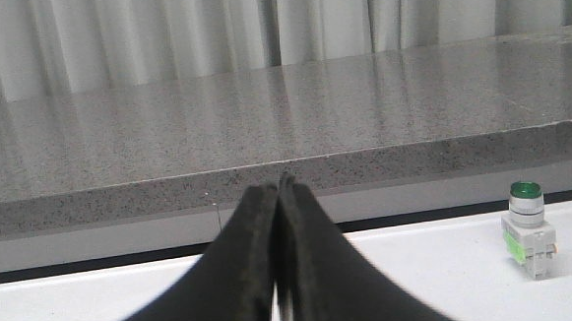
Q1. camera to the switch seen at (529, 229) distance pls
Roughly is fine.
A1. Relative to the camera, the switch seen at (529, 229) sits at a depth of 17 inches.

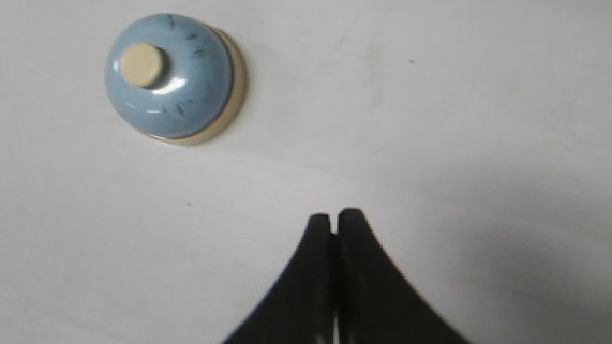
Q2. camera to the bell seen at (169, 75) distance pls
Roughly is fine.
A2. Relative to the camera, the bell seen at (169, 75) sits at a depth of 9 inches.

